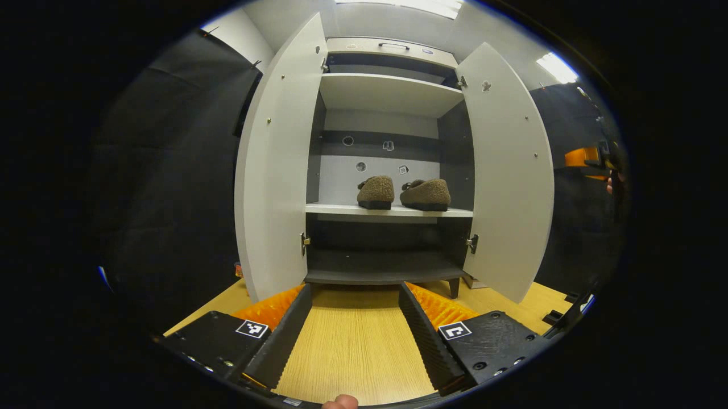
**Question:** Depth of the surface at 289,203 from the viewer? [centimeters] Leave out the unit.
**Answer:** 33.0

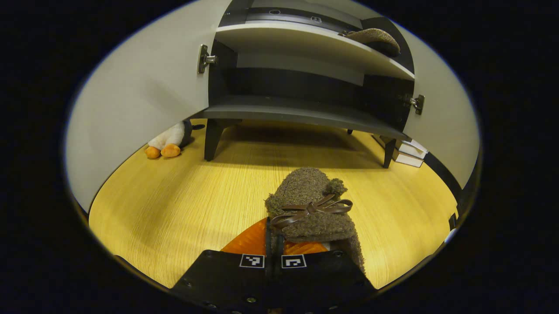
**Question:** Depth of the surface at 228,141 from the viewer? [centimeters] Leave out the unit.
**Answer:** 37.1

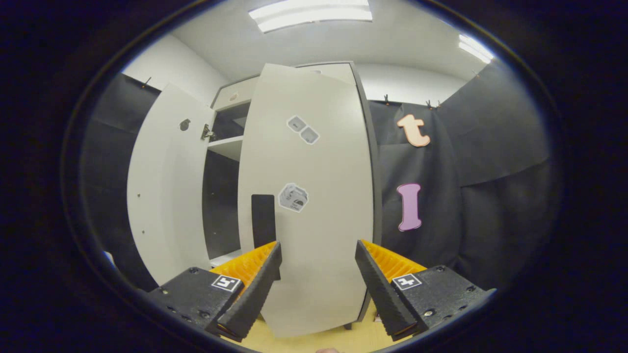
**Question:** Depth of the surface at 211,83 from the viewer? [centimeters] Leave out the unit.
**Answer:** 125.5

